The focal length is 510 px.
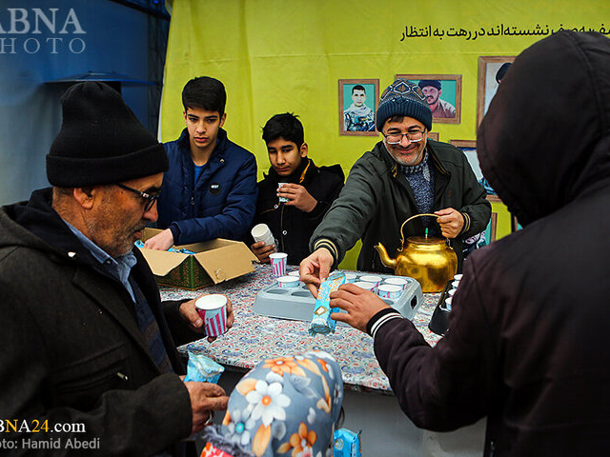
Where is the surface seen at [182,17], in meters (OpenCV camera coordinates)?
(-1.15, -1.99, 4.83)

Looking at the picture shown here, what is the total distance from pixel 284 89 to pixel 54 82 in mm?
2018

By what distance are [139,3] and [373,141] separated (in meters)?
2.63

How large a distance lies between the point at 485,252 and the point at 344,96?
11.8ft

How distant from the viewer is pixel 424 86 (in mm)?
4169

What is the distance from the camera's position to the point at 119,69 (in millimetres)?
4904

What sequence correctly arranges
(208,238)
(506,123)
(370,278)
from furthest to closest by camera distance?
1. (208,238)
2. (370,278)
3. (506,123)

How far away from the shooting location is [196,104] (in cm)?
338

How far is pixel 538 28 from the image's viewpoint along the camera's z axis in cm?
387

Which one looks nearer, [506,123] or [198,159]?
[506,123]

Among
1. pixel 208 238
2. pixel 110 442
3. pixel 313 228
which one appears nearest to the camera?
pixel 110 442

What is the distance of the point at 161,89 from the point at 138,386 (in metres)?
4.38

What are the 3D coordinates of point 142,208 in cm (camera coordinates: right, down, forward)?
(-48, -6, 151)

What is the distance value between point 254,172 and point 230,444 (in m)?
2.58

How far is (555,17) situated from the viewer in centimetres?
384

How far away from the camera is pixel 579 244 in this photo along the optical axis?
0.94m

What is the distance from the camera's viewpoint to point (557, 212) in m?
1.00

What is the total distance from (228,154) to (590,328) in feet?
9.57

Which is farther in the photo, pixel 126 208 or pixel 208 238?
pixel 208 238

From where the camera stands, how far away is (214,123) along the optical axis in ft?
11.4

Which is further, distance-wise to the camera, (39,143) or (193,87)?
(39,143)

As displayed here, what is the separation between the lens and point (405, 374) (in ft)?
4.30

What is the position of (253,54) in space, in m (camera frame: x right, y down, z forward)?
(-0.47, -1.59, 4.68)
